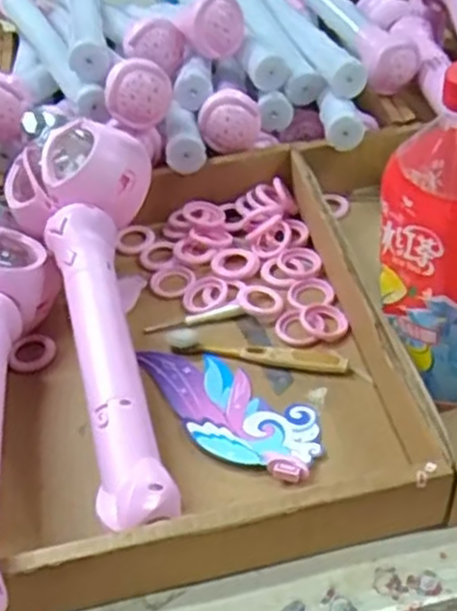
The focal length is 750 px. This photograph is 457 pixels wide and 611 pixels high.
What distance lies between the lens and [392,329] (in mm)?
503

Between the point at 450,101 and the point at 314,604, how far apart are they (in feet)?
0.94

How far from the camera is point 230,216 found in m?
0.69

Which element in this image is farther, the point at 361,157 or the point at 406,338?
the point at 361,157

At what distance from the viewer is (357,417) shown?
0.51 metres

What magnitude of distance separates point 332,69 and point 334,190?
0.351 ft

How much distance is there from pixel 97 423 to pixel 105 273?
0.415 ft

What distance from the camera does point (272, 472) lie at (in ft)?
1.55

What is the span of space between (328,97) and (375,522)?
16.20 inches

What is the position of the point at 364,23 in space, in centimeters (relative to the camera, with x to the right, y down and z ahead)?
(13.7, -28.0, 75.7)

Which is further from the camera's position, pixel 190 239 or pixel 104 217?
pixel 190 239

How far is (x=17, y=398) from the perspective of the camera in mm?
549

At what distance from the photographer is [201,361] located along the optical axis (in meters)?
0.56

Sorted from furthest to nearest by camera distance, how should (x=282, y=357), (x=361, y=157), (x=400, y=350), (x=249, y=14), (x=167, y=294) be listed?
(x=249, y=14)
(x=361, y=157)
(x=167, y=294)
(x=282, y=357)
(x=400, y=350)

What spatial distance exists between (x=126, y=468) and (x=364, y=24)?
1.743 ft

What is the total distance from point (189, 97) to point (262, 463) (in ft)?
1.15

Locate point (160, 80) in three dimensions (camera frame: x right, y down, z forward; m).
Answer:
(-0.054, -0.180, 0.618)

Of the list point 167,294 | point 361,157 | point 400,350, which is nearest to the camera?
point 400,350

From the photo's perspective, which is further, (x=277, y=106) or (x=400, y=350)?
(x=277, y=106)

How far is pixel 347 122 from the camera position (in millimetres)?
657

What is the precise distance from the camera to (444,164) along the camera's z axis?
0.48 meters

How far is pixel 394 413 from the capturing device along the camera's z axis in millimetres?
502

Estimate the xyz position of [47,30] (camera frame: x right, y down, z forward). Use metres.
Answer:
(-0.174, -0.264, 0.751)
